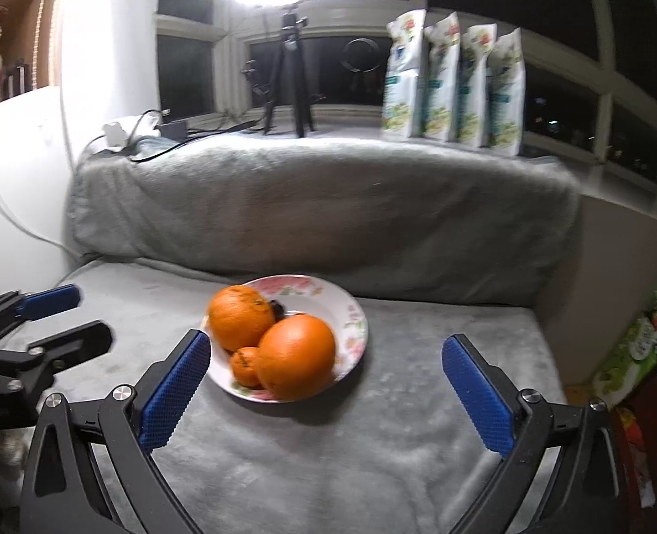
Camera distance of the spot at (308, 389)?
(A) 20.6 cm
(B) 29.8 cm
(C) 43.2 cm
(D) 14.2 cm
A
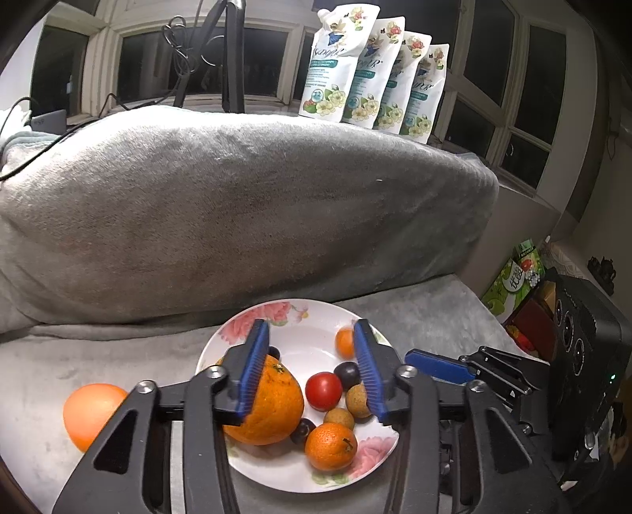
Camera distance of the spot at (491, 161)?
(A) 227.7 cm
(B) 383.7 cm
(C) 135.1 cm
C
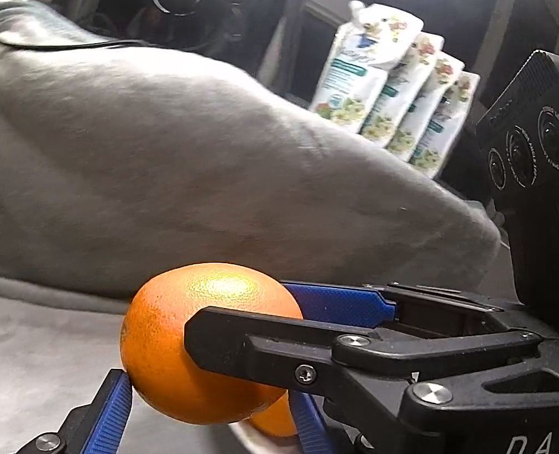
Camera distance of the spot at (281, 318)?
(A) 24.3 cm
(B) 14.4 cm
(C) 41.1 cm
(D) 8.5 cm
D
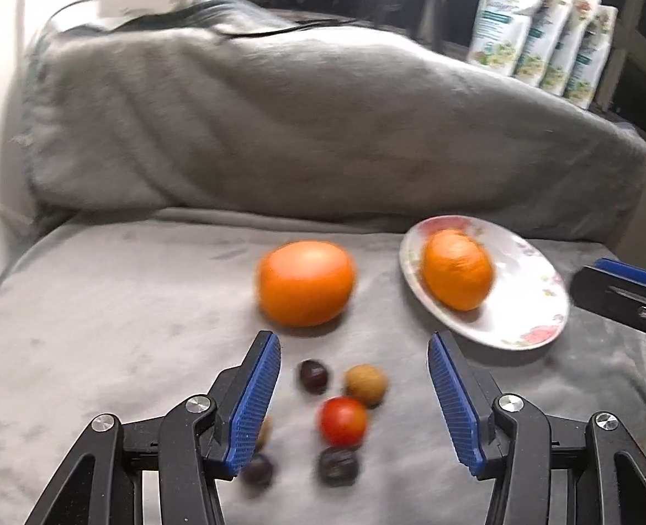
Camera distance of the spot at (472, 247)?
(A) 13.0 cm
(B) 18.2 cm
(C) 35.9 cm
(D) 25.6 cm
D
